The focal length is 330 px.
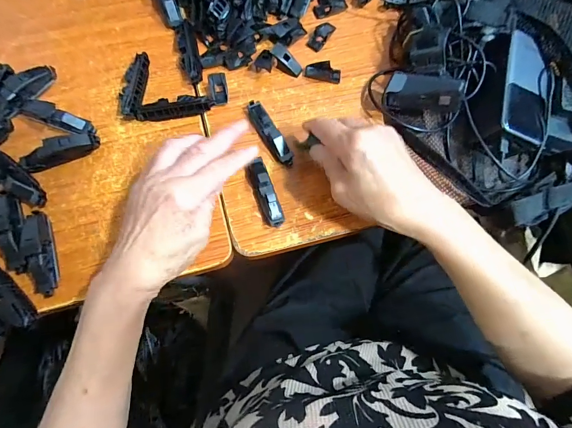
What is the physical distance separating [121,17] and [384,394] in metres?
0.48

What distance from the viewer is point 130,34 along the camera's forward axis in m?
0.40

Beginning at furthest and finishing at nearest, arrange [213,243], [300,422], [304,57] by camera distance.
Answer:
[304,57] > [213,243] > [300,422]

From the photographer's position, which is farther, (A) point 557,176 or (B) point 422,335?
(B) point 422,335

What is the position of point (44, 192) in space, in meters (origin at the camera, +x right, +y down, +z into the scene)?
(-0.239, -0.021, 0.332)

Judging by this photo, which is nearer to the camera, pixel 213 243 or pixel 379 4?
pixel 213 243

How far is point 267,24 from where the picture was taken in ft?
1.29

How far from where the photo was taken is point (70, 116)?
347mm

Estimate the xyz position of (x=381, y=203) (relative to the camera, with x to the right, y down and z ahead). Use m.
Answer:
(0.078, -0.009, 0.273)

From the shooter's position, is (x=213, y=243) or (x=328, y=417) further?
(x=213, y=243)

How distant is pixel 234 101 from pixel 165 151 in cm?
11.7

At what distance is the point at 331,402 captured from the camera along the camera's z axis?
9.82 inches

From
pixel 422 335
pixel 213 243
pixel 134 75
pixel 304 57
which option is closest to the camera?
pixel 213 243

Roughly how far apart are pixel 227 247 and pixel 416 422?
21.1 cm

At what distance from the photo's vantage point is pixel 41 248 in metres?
0.31

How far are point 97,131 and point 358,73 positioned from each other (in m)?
0.30

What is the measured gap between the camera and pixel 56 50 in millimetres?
383

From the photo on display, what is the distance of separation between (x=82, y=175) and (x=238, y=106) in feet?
0.59

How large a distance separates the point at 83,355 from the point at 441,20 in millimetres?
471

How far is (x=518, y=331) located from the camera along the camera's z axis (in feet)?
0.91

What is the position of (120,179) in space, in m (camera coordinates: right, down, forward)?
(-0.172, -0.036, 0.348)

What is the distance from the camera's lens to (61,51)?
1.255 feet

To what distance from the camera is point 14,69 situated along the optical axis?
0.37 metres
